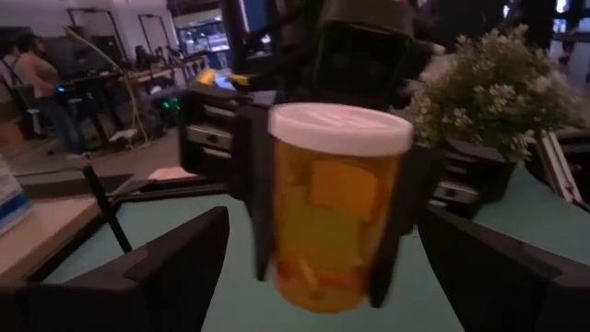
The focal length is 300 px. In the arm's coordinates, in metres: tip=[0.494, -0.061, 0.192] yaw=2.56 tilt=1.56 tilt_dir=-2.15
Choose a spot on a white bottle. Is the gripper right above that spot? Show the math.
White bottle: pixel (15, 203)
Where the gripper would land: (325, 220)
Error right in the image ≈ -0.254 m
Error up in the image ≈ 0.126 m
Image right, in the arm's axes = (cos(yaw), sin(yaw)) = (cos(2.56), sin(2.56)) = (-0.836, 0.549)
Image up, in the arm's axes = (-sin(yaw), cos(yaw)) = (-0.549, -0.836)
Move = error right * image right + error up * image up = -0.254 * (-0.836, 0.549) + 0.126 * (-0.549, -0.836) = (0.143, -0.245) m
Goal = tip + move = (0.494, -0.061) + (0.143, -0.245) = (0.637, -0.306) m
Length of the move = sqrt(0.143^2 + (-0.245)^2) = 0.284 m
Lined up (within 0.02 m)? 0.284 >= 0.02, so no
